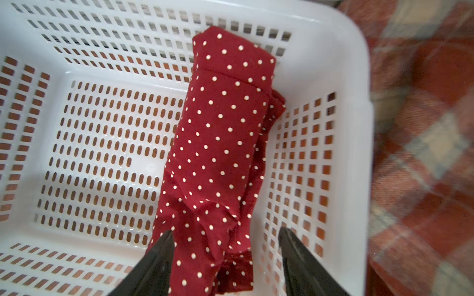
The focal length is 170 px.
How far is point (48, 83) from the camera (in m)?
0.20
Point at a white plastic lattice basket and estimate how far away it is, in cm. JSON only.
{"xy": [357, 76], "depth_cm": 10.9}
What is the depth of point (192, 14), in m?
0.14
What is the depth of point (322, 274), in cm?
6.3
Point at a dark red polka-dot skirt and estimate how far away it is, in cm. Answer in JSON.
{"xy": [220, 143], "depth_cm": 14.8}
